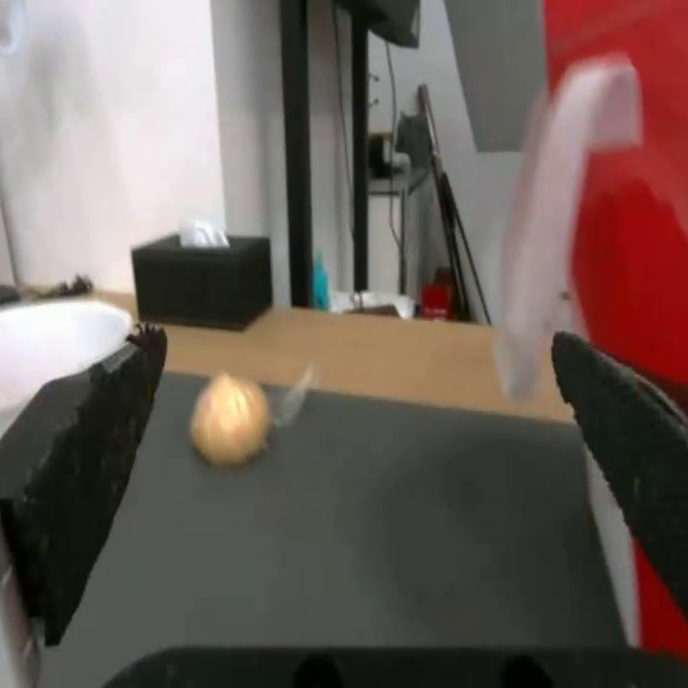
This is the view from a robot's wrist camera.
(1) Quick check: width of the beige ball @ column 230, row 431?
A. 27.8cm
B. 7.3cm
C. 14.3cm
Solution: B
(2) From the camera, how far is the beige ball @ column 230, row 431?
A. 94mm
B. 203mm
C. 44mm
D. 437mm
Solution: D
